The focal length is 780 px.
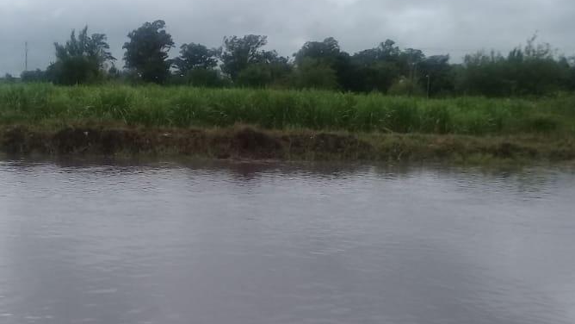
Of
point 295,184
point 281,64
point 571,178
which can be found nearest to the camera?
point 295,184

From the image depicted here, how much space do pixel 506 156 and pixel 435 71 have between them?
27.2 metres

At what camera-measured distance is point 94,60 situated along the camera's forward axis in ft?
86.3

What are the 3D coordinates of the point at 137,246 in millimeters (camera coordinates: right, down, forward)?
(-1242, 700, 6344)

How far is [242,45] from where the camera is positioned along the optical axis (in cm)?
3934

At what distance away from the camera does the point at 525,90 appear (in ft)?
103

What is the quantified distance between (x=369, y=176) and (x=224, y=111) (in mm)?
5077

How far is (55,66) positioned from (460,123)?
14.9 metres

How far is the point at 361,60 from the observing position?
40538 millimetres

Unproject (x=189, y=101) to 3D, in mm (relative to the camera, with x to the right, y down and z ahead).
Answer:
(-2017, -1250, 16013)

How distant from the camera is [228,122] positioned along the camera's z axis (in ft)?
51.8

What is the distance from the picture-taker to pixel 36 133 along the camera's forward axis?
1356 centimetres

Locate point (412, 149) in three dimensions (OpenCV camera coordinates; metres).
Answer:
(2.32, -0.23, 14.70)

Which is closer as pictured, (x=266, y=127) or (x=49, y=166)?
(x=49, y=166)

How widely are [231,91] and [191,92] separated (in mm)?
863

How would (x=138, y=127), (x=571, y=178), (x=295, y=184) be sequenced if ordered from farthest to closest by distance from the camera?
(x=138, y=127), (x=571, y=178), (x=295, y=184)

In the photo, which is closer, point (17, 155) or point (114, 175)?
point (114, 175)

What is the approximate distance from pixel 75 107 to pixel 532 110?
11134 mm

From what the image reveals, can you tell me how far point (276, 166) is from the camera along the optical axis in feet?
41.0

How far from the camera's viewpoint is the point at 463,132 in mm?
17086

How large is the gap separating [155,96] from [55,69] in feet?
36.0

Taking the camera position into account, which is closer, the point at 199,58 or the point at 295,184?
the point at 295,184

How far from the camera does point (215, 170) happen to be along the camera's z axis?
38.1 feet
